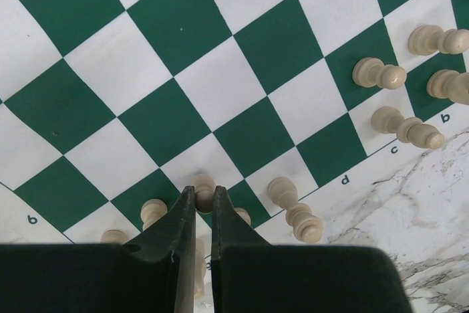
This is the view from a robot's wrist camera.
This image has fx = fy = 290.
Please estimate the real-world length of the small cream turned-wood pawn seen at (372, 75), taking its longest visible dimension. Tell me briefly. My estimate is 2.7 cm.
Could you estimate how far the small cream turned-wood pawn seen at (372, 75) is from the camera? Tell me briefly. It's about 15.3 cm away.
What's the spatial distance between the small cream turned-wood pawn seen at (372, 75) and the green-and-white checked board seen at (112, 93)? Tell me briefly. Estimated: 13.7 cm.
